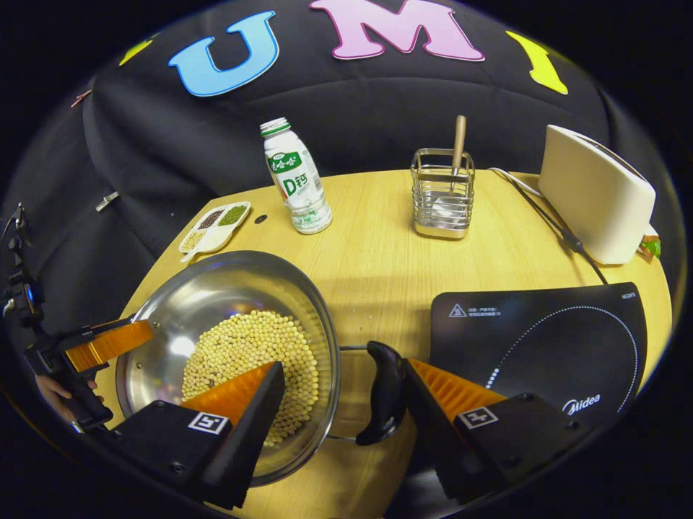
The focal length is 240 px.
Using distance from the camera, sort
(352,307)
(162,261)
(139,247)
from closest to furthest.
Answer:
(352,307), (162,261), (139,247)

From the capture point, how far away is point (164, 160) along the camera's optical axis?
0.527 m

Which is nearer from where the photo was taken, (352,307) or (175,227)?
(352,307)

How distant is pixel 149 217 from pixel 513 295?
1.063 meters

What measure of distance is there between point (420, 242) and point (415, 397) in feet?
0.790

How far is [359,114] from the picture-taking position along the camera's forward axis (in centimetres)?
48.4

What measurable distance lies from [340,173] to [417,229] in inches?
15.71

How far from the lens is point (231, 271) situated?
25.4 centimetres

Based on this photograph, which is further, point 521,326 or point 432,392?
point 521,326

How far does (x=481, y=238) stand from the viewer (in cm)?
28.5

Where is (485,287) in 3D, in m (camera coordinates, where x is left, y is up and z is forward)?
(-0.159, -0.035, 0.230)

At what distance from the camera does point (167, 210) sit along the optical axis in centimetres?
67.9

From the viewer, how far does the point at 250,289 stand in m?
0.254

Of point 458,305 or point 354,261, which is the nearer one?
point 458,305

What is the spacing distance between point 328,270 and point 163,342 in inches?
9.96

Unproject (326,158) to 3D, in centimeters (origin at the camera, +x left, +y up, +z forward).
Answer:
(5.2, 31.6, 58.7)

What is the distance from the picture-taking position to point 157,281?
0.396 m

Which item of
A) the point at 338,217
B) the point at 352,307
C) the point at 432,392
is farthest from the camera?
the point at 338,217

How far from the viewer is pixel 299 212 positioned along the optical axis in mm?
345

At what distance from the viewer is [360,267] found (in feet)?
0.979

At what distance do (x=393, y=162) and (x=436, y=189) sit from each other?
0.372 metres

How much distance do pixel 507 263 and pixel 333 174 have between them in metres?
0.525

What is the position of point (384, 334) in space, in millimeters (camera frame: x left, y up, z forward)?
(-39, -86, 223)
